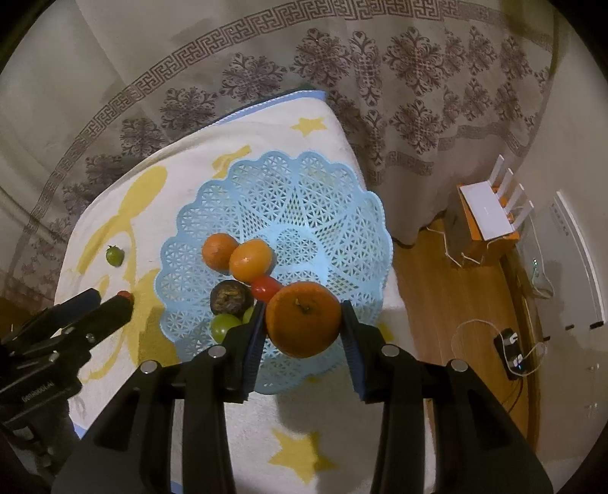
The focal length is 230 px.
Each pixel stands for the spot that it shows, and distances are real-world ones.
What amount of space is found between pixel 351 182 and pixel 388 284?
9.4cm

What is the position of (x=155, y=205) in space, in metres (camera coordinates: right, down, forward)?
(-0.255, -0.077, 0.348)

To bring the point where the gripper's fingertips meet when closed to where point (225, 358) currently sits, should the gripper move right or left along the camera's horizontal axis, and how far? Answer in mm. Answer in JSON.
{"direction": "left", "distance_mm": 28}

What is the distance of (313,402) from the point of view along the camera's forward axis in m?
0.17

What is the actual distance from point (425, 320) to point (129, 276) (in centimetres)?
90.3

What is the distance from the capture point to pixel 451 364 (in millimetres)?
63

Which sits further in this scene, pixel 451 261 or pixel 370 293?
pixel 451 261

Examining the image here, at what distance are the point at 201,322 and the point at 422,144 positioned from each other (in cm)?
54.4

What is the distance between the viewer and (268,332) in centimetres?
10.7

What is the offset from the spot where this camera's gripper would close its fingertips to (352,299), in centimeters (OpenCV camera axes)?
(3.8, 0.2, 4.6)

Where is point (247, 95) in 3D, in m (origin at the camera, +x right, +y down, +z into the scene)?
(-0.117, -0.333, 0.420)

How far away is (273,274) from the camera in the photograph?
0.22 meters

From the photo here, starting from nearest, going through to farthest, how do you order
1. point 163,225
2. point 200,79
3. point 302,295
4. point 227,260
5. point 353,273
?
point 302,295, point 353,273, point 227,260, point 163,225, point 200,79

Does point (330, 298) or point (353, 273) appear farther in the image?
point (353, 273)

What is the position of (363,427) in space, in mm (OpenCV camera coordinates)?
(51, 146, 146)

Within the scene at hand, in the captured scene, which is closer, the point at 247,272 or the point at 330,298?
the point at 330,298

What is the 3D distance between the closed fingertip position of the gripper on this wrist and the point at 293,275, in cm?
9.1

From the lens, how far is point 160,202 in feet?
1.13

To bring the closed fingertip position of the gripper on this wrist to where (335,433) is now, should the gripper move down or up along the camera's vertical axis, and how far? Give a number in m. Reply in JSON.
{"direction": "down", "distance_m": 0.117}

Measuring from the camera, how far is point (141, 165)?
0.42 metres

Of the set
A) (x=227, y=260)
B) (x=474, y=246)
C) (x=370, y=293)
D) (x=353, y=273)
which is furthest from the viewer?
(x=474, y=246)

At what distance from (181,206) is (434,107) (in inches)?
19.62

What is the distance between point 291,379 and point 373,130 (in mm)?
449

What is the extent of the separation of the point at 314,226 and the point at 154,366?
19.3 cm

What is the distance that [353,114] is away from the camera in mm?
465

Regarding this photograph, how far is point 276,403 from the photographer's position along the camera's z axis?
0.17m

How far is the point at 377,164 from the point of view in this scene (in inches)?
19.85
